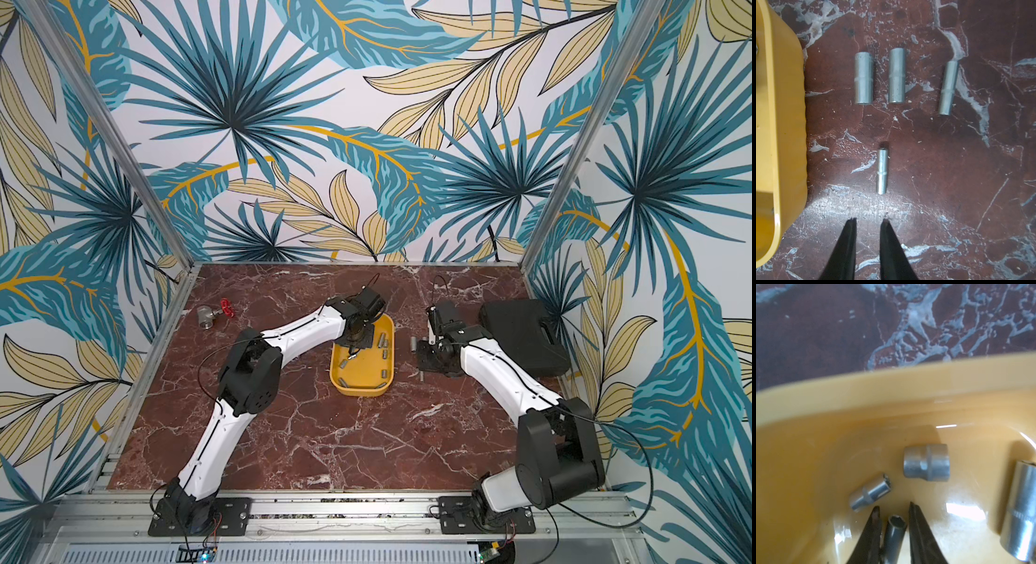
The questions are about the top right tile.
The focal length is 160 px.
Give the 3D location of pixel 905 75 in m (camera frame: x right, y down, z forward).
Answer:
(0.008, -0.060, 0.160)

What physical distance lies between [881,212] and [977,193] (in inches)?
4.12

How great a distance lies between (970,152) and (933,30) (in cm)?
12.0

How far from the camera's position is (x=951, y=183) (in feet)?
0.598

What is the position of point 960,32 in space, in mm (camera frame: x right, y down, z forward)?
(60, -98, 165)

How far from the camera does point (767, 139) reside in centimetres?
17.5

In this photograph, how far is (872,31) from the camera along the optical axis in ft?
0.542

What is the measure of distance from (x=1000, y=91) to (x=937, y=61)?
0.212 ft

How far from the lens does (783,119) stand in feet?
0.396

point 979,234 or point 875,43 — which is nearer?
point 875,43

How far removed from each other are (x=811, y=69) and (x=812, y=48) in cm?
2.2

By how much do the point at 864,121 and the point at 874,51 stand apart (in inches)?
2.78

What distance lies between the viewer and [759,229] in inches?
6.31

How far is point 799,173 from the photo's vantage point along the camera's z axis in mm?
155

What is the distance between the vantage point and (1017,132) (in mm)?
176

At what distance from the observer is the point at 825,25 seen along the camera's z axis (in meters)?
0.164

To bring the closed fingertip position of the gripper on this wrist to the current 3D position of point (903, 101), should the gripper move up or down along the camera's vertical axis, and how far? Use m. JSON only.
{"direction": "up", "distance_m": 0.085}

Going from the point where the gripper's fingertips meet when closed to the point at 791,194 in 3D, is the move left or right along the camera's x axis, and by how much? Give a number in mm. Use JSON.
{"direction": "left", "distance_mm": 84}

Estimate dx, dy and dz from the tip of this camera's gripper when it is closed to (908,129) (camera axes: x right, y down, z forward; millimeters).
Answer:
(29, -60, 82)

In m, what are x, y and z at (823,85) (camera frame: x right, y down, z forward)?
(-0.085, -0.060, 0.171)

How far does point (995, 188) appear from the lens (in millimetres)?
182

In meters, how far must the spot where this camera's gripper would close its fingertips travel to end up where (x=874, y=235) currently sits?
0.114

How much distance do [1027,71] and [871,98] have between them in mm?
146
